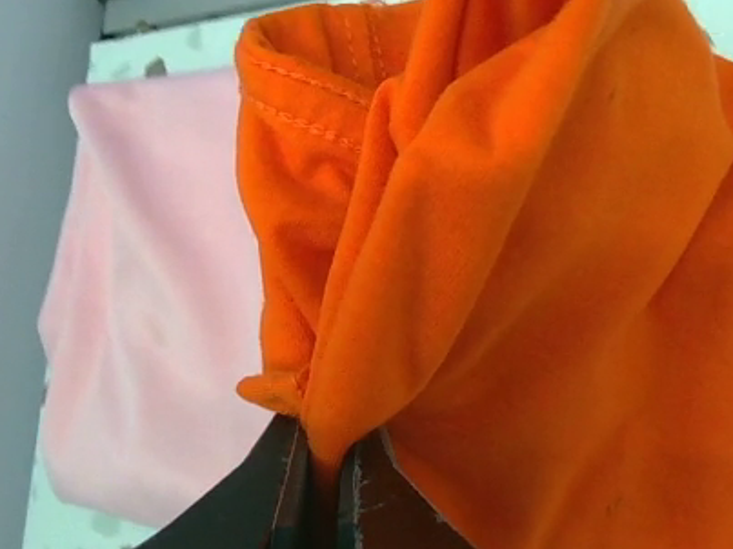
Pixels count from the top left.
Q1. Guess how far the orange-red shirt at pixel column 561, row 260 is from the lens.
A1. 5.7 in

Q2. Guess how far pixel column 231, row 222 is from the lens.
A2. 12.7 in

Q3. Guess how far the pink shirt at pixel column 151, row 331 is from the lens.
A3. 13.1 in

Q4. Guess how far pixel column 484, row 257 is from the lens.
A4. 4.3 in

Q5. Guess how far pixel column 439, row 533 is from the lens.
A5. 3.2 in

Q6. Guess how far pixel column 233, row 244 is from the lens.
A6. 12.6 in

